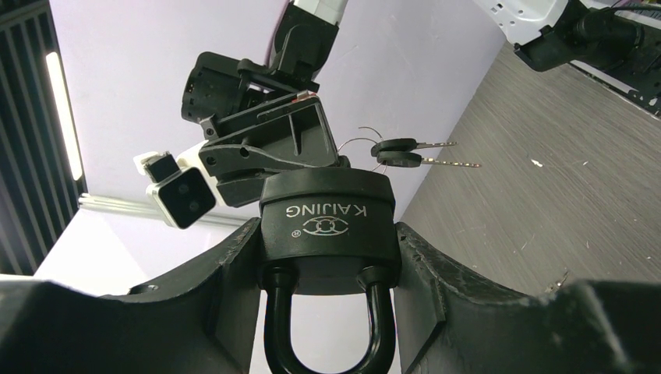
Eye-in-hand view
Measured from the camera, point (627, 33) is 447 millimetres away.
The camera's distance to point (602, 268) comes out to 464 millimetres.
The distance from the camera to point (643, 100) is 448 millimetres.
Point (588, 89) has a depth from the camera of 529 millimetres.
The picture puts point (415, 107) at a depth of 852 millimetres.
The z-distance from the camera to point (256, 170) is 254 millimetres.
The distance between the lens and point (224, 349) is 88 millimetres.
